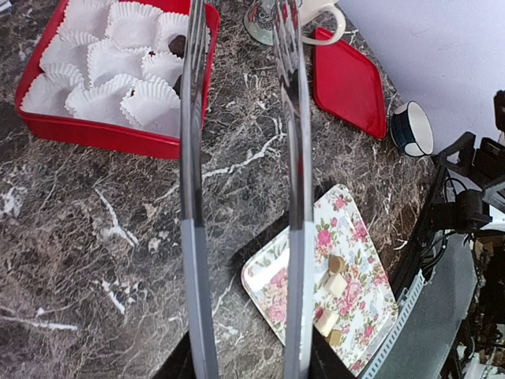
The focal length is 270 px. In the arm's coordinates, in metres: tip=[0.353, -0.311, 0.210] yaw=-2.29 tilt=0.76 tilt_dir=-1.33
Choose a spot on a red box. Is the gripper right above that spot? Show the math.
Red box: pixel (64, 129)
Going straight down, the gripper lands at: (159, 274)
Gap right in the image ≈ -0.103 m
Gap up in the image ≈ 0.129 m
Image right, in the arm's axes = (cos(yaw), sin(yaw)) = (cos(-2.29), sin(-2.29)) = (-0.659, -0.752)
Image up, in the arm's axes = (-sin(yaw), cos(yaw)) = (0.752, -0.659)
Move = gap right · image right + gap up · image up = -0.103 · (-0.659, -0.752) + 0.129 · (0.752, -0.659) = (0.165, -0.008) m
Goal = tip + move = (0.353, -0.311) + (0.165, -0.008) = (0.518, -0.319) m
Distance to move = √(0.165² + (-0.008)²) = 0.165 m
Lined up (within 0.02 m)? 0.165 ≥ 0.02, so no
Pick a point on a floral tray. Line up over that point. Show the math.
Floral tray: pixel (367, 308)
Going straight down, the gripper lands at: (159, 274)
Gap right in the image ≈ 0.326 m
Gap up in the image ≈ -0.090 m
Image right, in the arm's axes = (cos(yaw), sin(yaw)) = (cos(-2.29), sin(-2.29)) = (-0.659, -0.752)
Image up, in the arm's axes = (-sin(yaw), cos(yaw)) = (0.752, -0.659)
Move = gap right · image right + gap up · image up = 0.326 · (-0.659, -0.752) + (-0.090) · (0.752, -0.659) = (-0.283, -0.186) m
Goal = tip + move = (0.353, -0.311) + (-0.283, -0.186) = (0.070, -0.497) m
Distance to move = √((-0.283)² + (-0.186)²) = 0.339 m
Lined up already (within 0.02 m)? 0.339 ≥ 0.02, so no
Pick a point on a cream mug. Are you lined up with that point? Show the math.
Cream mug: pixel (258, 19)
Going straight down, the gripper lands at: (159, 274)
Gap right in the image ≈ 0.103 m
Gap up in the image ≈ 0.333 m
Image right, in the arm's axes = (cos(yaw), sin(yaw)) = (cos(-2.29), sin(-2.29)) = (-0.659, -0.752)
Image up, in the arm's axes = (-sin(yaw), cos(yaw)) = (0.752, -0.659)
Move = gap right · image right + gap up · image up = 0.103 · (-0.659, -0.752) + 0.333 · (0.752, -0.659) = (0.183, -0.297) m
Goal = tip + move = (0.353, -0.311) + (0.183, -0.297) = (0.536, -0.608) m
Distance to move = √(0.183² + (-0.297)²) = 0.349 m
Lined up (within 0.02 m)? 0.349 ≥ 0.02, so no
